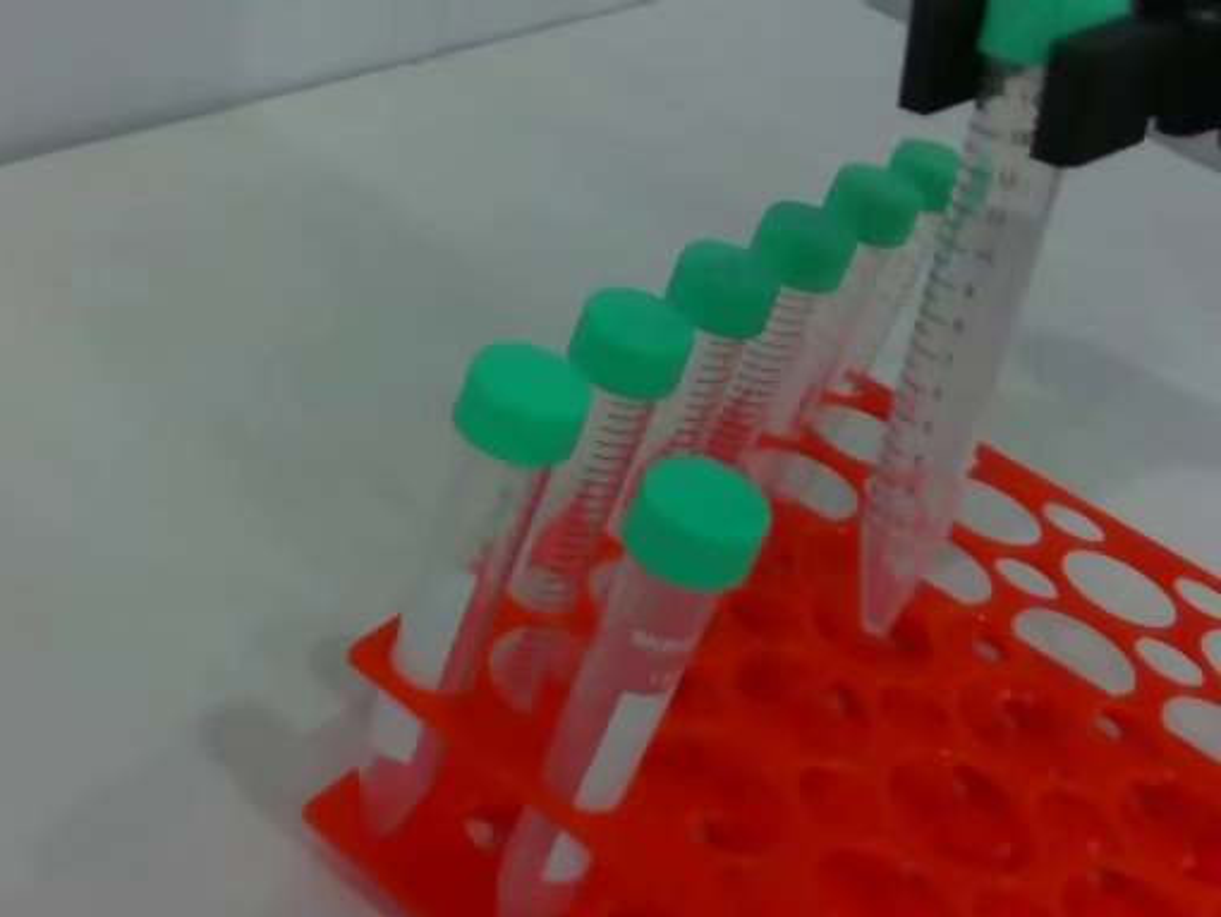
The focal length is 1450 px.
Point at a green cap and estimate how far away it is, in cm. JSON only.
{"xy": [697, 525], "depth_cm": 21.2}
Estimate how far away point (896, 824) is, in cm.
26.9
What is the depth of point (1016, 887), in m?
0.265
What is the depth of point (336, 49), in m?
0.589
